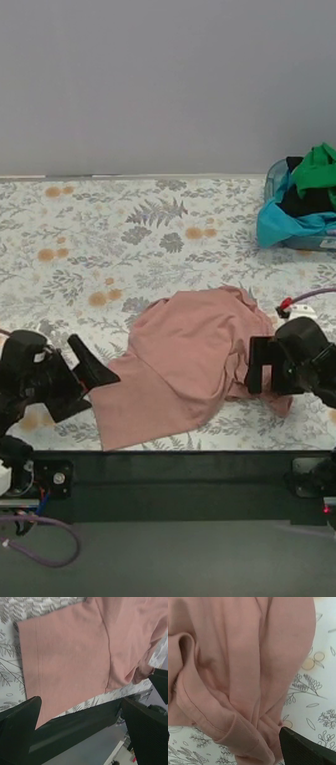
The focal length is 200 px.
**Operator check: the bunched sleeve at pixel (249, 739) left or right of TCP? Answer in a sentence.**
For alignment with the bunched sleeve at pixel (249, 739), the direction of travel is right.

